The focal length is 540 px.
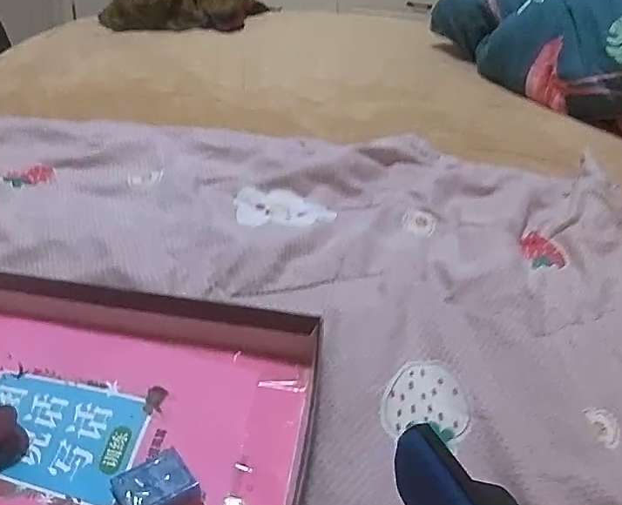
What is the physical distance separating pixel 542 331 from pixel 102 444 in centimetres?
33.4

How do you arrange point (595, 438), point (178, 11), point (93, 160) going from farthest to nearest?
1. point (178, 11)
2. point (93, 160)
3. point (595, 438)

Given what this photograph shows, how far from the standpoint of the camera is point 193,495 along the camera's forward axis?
25.9 centimetres

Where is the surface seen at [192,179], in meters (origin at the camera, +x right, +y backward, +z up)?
(-0.123, -0.551, 0.077)

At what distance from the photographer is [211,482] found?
285 millimetres

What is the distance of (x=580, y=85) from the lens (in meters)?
0.88

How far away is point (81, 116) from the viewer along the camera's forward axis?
29.54 inches

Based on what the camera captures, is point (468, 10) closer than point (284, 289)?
No

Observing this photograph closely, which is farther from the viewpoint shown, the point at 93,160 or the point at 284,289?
the point at 93,160

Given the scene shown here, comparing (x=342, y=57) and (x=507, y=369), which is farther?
(x=342, y=57)

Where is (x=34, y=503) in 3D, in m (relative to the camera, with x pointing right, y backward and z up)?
(-0.153, -0.253, -0.147)

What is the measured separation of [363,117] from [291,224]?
1.177 ft

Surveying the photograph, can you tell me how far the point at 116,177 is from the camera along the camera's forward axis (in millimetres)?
552

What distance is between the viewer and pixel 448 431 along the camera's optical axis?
319 mm

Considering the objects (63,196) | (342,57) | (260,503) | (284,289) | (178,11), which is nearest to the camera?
(260,503)

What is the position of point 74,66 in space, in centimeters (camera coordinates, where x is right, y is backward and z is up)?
(-47.4, -99.0, 39.8)

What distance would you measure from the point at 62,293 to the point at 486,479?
0.33 m

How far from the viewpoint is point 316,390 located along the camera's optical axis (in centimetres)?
30.8

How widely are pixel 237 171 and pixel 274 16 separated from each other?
1093 mm

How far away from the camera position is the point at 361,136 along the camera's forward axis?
730 mm

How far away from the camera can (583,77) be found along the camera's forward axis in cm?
87.1

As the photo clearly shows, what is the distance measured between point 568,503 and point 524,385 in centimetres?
9.4

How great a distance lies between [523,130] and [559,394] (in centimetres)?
59.2
